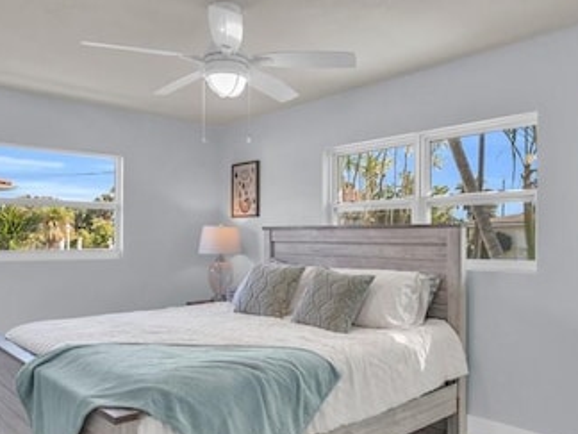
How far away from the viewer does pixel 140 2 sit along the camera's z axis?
2860 mm

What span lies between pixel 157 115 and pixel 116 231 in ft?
3.74

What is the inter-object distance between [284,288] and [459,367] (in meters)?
1.25

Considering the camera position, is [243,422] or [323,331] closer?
[243,422]

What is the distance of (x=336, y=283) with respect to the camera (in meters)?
3.43

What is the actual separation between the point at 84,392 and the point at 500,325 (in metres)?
2.33

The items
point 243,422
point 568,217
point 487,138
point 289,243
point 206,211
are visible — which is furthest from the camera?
point 206,211

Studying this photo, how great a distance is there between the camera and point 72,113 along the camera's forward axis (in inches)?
197

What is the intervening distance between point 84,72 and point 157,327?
1929 millimetres

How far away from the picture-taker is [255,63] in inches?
111

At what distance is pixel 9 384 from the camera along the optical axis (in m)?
3.02

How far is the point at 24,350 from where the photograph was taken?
297 centimetres

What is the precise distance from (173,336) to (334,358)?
90 cm

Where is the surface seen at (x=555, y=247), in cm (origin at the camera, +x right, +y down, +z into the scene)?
(151, 17, 304)

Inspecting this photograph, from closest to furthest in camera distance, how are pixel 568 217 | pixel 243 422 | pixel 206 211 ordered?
pixel 243 422, pixel 568 217, pixel 206 211

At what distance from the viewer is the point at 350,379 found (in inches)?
105

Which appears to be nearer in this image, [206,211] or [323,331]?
[323,331]

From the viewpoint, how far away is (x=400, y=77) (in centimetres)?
400

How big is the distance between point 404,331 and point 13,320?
319 cm

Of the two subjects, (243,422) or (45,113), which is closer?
(243,422)

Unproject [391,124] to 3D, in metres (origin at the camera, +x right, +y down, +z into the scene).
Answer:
(0.76, -0.67, 4.08)

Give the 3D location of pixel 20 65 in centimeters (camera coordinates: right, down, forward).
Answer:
(-176, -100, 399)

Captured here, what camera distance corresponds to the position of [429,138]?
12.6ft
